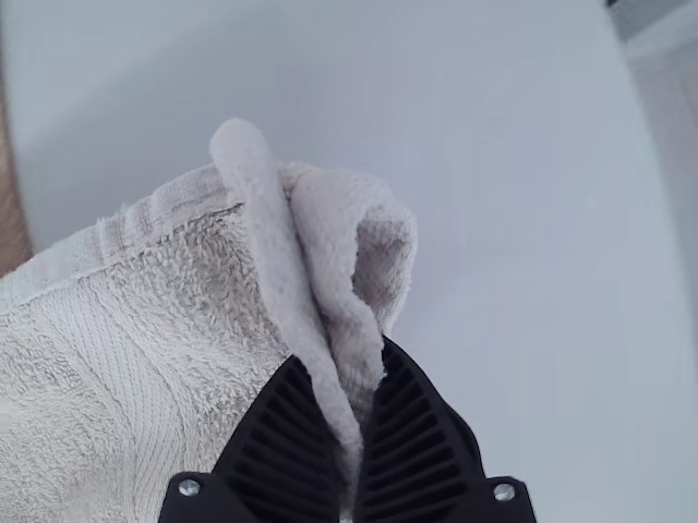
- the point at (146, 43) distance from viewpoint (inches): 6.0
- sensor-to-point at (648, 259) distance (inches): 6.2
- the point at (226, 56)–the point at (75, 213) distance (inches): 2.5
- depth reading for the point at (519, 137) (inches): 6.1
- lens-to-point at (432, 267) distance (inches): 6.2
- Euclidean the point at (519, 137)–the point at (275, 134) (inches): 2.6
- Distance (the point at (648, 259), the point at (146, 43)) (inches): 6.3
